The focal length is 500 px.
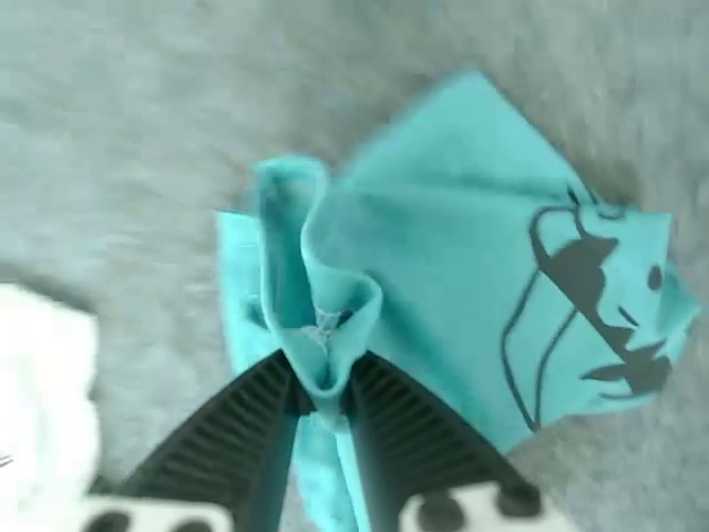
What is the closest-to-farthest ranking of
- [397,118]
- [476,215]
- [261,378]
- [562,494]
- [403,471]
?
[403,471]
[261,378]
[476,215]
[397,118]
[562,494]

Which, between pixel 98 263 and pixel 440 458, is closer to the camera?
pixel 440 458

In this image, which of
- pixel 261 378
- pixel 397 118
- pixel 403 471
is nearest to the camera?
pixel 403 471

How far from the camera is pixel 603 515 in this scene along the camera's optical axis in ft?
0.82

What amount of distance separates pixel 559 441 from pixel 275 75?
0.22 m

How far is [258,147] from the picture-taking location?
23.2 cm

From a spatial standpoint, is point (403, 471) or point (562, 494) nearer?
point (403, 471)

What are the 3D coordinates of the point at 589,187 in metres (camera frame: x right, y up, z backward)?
(0.104, 0.035, -0.220)

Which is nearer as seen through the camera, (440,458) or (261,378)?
(440,458)

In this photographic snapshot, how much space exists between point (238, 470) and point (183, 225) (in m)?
0.17

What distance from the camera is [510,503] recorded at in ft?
0.25

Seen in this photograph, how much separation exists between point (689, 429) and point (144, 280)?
0.27m

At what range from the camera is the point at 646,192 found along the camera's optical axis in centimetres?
22.5

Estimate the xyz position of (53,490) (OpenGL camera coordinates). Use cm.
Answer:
(-14.5, -10.8, -24.3)

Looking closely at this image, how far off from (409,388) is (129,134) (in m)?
0.19

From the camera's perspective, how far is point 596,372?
0.656 ft

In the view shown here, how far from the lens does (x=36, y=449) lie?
0.783 ft

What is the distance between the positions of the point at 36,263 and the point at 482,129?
8.73 inches

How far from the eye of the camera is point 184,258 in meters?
0.24

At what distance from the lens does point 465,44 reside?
0.715 ft

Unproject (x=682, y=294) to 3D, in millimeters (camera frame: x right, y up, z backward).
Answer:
(132, -11, -201)

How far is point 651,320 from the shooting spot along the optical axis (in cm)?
19.4

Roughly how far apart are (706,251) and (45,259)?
31.2 cm
